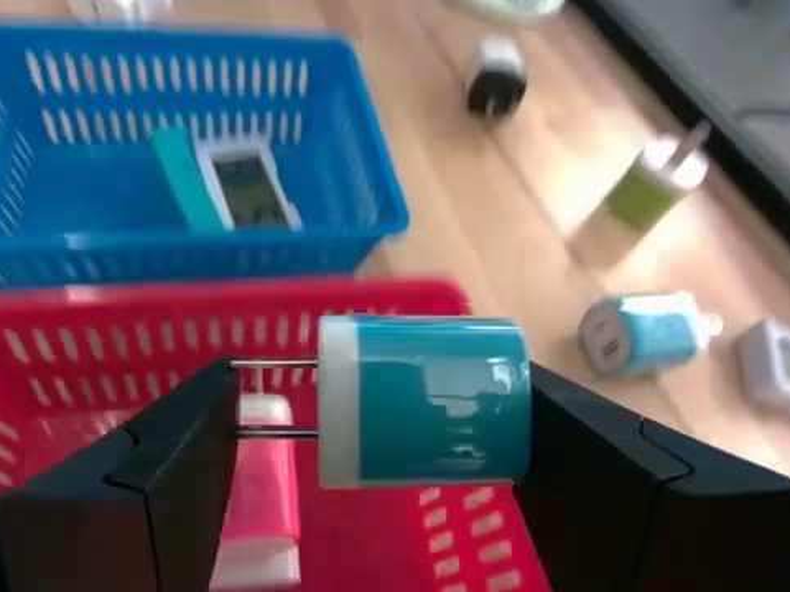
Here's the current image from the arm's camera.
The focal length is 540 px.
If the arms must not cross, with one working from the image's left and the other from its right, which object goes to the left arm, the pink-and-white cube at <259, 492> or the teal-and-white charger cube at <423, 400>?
the pink-and-white cube
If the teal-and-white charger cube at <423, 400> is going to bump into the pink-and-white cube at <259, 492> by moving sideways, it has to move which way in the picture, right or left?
left
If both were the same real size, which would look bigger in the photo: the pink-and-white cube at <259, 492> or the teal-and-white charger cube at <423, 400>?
the teal-and-white charger cube
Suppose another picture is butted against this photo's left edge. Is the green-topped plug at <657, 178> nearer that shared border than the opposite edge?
no
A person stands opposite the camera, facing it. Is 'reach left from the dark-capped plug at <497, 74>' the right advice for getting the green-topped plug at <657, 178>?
yes
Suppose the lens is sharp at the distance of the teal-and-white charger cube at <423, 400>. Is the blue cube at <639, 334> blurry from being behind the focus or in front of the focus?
behind the focus
